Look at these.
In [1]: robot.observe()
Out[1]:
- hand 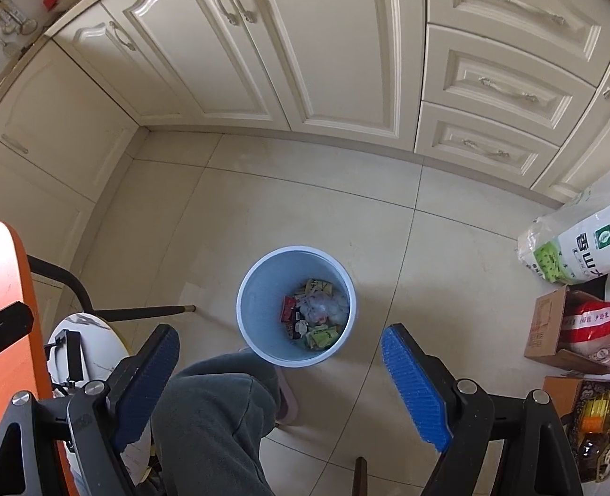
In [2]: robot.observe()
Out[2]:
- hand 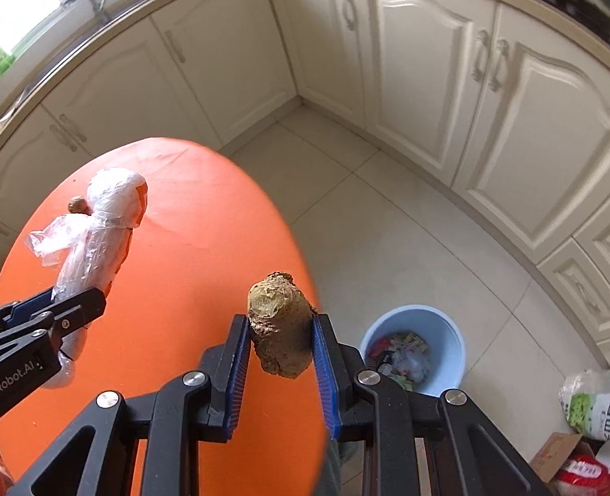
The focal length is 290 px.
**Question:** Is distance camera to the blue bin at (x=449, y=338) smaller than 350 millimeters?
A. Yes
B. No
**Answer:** B. No

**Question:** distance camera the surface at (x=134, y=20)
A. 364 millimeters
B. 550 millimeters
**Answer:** B. 550 millimeters

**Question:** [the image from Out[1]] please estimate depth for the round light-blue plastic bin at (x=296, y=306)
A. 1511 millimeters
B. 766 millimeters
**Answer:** B. 766 millimeters

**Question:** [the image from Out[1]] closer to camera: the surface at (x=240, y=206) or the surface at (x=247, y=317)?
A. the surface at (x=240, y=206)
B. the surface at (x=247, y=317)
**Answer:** B. the surface at (x=247, y=317)

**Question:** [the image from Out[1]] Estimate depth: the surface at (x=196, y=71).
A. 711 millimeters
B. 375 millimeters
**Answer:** A. 711 millimeters

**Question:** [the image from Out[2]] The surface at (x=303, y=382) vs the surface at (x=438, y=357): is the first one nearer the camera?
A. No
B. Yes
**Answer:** B. Yes

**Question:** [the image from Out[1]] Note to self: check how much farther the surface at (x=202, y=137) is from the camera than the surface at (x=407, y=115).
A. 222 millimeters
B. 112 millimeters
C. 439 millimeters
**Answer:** C. 439 millimeters

